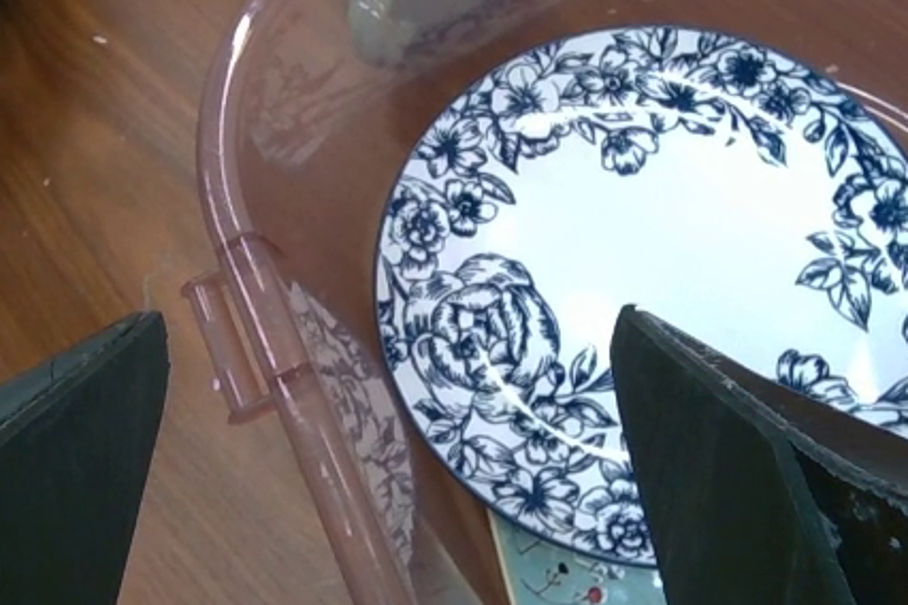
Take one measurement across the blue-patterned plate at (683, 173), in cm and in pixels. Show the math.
Actual size ≈ 21.4 cm
Edge pixels: (402, 399), (905, 156)
Size in pixels = √((905 − 402)² + (399 − 156)²) = 559 px
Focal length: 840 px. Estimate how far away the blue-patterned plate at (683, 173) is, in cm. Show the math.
Depth = focal length × actual size ÷ size in pixels = 840 × 21.4 ÷ 559 = 32.2 cm
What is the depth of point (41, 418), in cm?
9.6
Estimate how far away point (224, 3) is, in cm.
46.7
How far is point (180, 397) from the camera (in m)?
0.39
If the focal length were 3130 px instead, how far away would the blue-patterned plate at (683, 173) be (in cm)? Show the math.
Depth = focal length × actual size ÷ size in pixels = 3130 × 21.4 ÷ 559 = 119.8 cm
